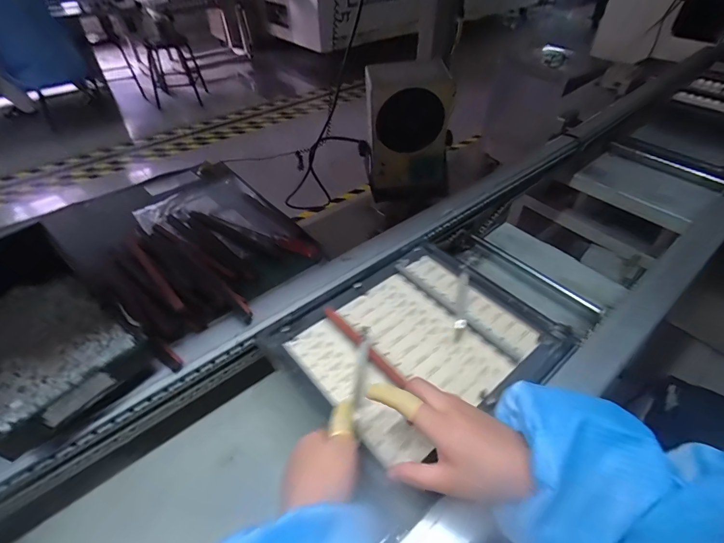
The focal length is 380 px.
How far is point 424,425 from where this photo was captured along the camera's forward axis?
0.33 metres

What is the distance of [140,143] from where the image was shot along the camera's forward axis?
2251 mm

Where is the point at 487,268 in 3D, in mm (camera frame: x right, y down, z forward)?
(250, -5, 748)

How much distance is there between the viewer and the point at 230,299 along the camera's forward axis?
503 millimetres

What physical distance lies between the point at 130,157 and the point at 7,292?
2089 mm

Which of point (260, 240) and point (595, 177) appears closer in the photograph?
point (260, 240)

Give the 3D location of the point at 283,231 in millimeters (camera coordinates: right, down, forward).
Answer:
(-130, -67, 623)

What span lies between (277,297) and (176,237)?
0.730 ft

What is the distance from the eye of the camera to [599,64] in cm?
153.2

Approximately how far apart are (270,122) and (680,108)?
2.32 metres

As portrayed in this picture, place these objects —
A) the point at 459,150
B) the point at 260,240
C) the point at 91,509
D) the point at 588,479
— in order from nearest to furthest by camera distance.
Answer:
the point at 588,479
the point at 91,509
the point at 260,240
the point at 459,150

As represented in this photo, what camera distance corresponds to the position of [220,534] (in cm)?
43.9

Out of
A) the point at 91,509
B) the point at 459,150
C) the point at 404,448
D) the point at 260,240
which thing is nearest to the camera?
the point at 404,448

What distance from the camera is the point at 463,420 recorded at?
320 millimetres

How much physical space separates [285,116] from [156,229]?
2.30 m

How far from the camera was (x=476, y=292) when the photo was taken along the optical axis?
1.777ft

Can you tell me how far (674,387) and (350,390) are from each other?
30.09 inches

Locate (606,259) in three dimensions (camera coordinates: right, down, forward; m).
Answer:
(0.676, -0.033, 1.037)

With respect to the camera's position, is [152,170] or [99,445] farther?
[152,170]

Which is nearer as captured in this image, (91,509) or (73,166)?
(91,509)

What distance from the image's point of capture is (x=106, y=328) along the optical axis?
0.45 m

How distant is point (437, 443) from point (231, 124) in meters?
2.64

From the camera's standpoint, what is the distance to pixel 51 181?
6.520 feet
